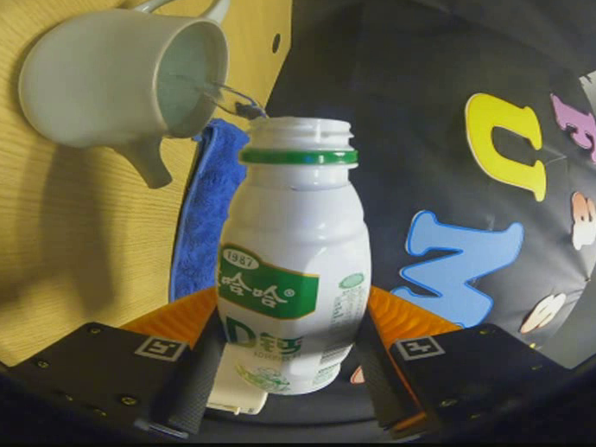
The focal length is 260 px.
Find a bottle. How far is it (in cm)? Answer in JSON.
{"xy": [294, 275], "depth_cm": 7.8}
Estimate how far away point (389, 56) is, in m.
0.525
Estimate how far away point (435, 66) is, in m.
0.499
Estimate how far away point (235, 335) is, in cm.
9.8
